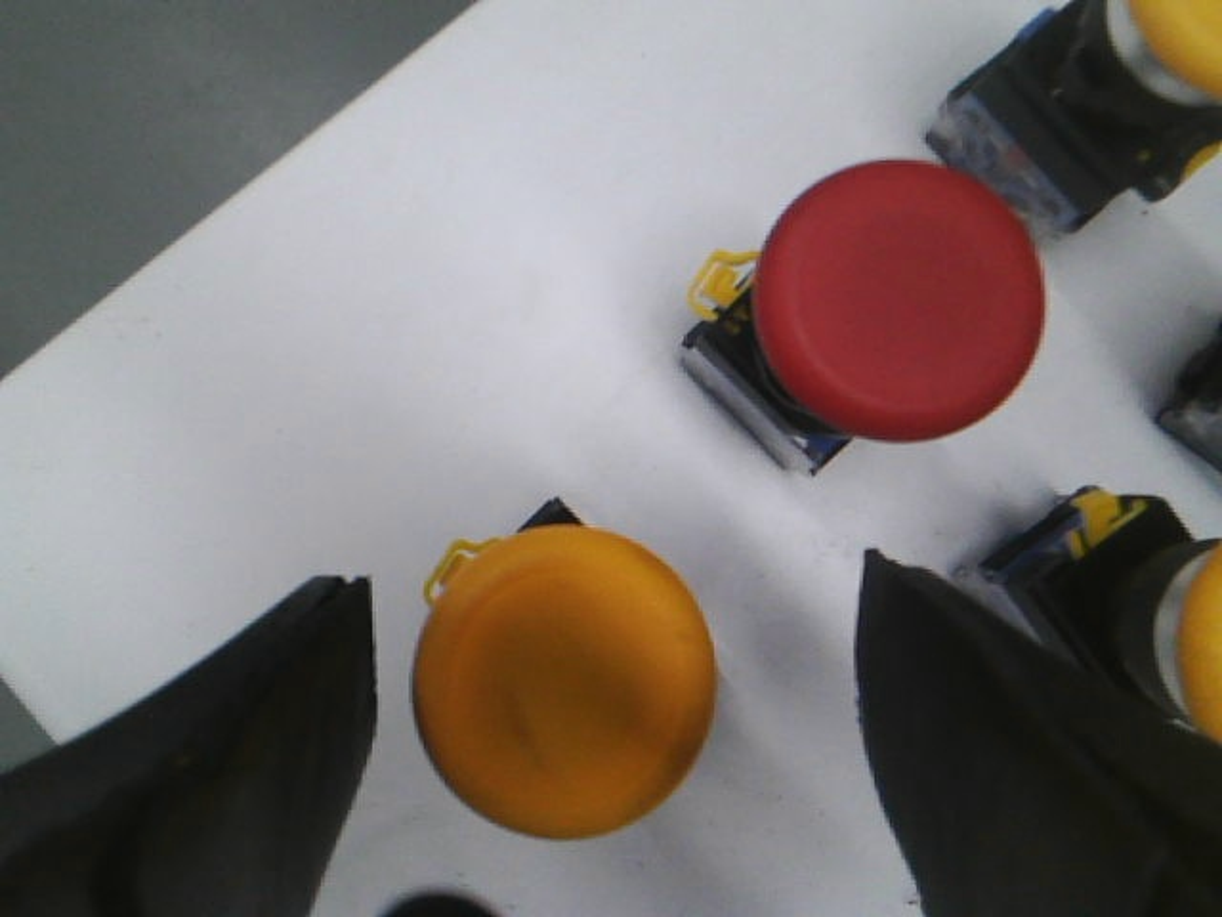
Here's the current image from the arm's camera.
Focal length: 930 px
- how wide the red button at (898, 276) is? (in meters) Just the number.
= 0.037
